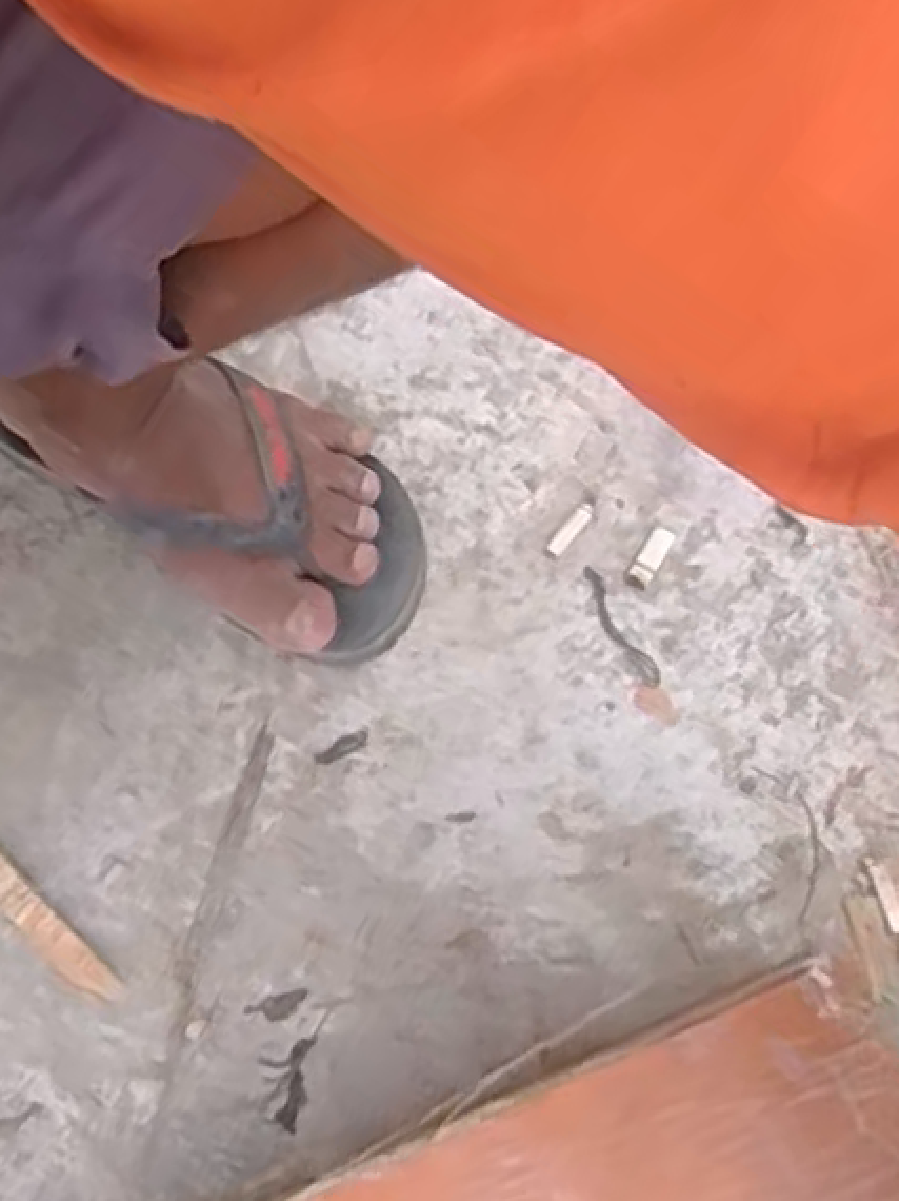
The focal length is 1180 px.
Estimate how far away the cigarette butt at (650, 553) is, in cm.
53.9
